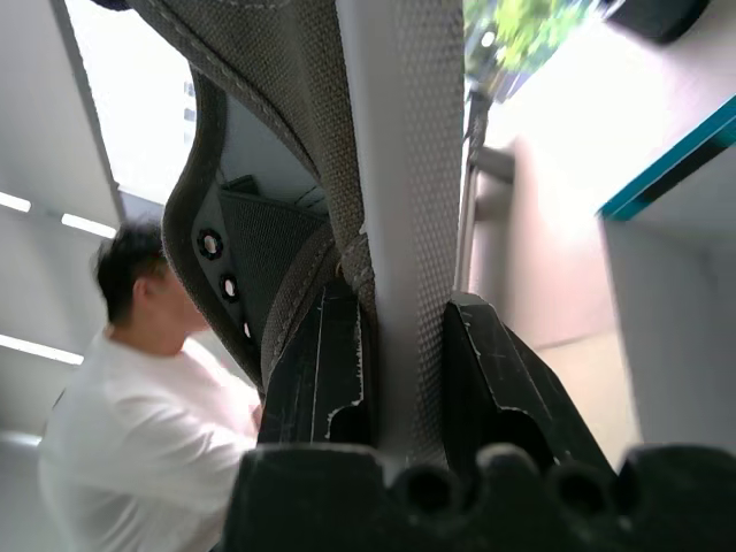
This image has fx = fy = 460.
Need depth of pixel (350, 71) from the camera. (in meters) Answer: 0.066 meters
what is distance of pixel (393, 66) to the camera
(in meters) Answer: 0.064 meters
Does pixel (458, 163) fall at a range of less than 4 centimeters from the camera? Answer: no
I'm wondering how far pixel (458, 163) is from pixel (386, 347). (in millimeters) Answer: 32 millimeters
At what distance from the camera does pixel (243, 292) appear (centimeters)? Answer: 15.1 centimeters
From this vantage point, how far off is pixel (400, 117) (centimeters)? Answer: 6.6 centimeters
